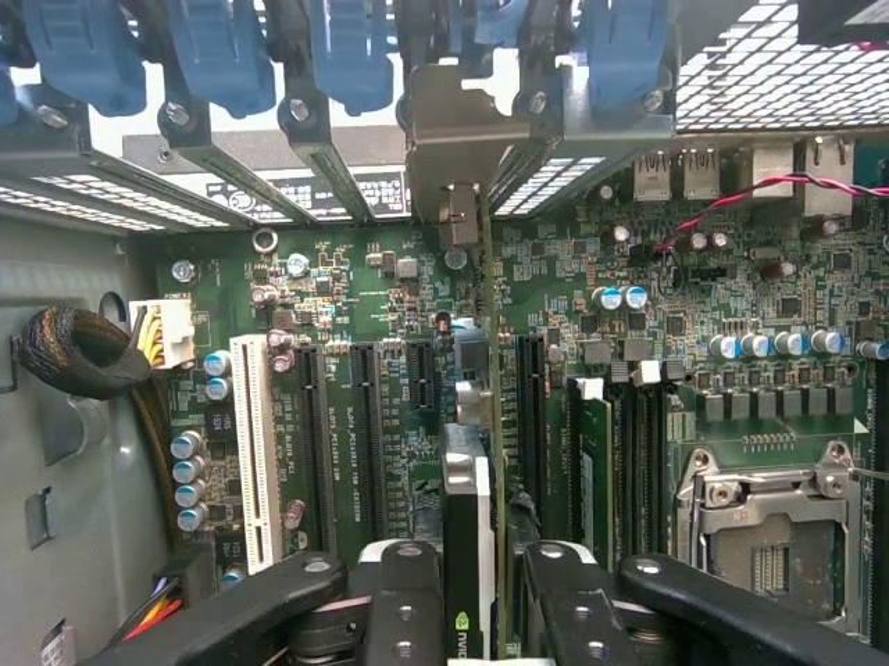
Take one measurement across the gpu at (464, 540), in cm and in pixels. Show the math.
Actual size: about 1.2 cm
Edges: (444, 541), (494, 540)
Size in pixels = sqrt((494 - 444)^2 + (541 - 540)^2) = 50 px
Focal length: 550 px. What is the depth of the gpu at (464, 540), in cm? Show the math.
Distance = focal length * actual size / size in pixels = 550 * 1.2 / 50 = 13.2 cm
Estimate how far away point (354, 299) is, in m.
0.203
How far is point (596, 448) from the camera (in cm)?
19.0
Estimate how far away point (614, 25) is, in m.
0.080
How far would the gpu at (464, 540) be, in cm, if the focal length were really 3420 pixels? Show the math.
Distance = focal length * actual size / size in pixels = 3420 * 1.2 / 50 = 82.1 cm
